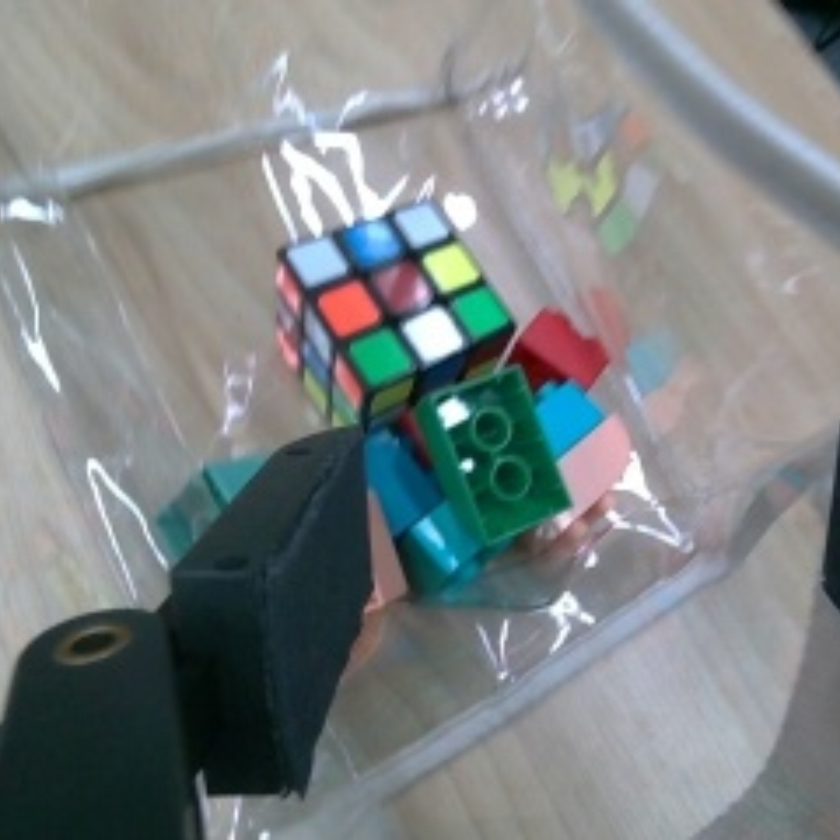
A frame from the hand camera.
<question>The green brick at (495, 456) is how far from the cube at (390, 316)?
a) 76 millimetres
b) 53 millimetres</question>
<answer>b</answer>
